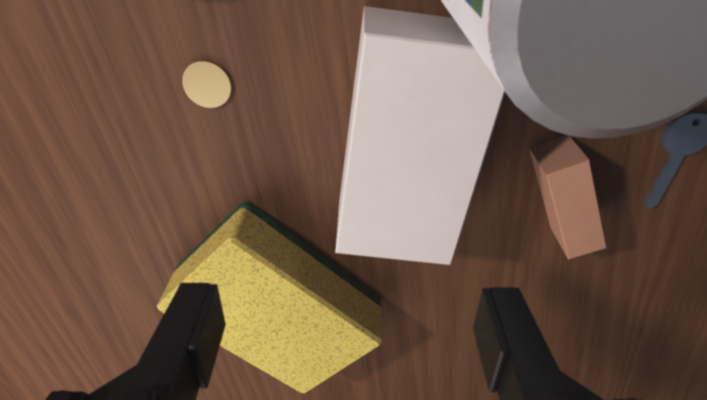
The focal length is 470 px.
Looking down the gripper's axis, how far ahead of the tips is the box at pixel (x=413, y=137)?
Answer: Roughly 8.4 cm ahead of the tips.
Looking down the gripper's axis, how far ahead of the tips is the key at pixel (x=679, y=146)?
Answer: Roughly 12.6 cm ahead of the tips.
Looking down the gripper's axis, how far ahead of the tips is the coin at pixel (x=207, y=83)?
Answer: Roughly 13.1 cm ahead of the tips.
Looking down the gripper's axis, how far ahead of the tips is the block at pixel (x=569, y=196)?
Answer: Roughly 10.1 cm ahead of the tips.
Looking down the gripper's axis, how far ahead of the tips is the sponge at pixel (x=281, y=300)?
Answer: Roughly 9.3 cm ahead of the tips.
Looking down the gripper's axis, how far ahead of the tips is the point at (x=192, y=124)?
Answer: Roughly 13.2 cm ahead of the tips.
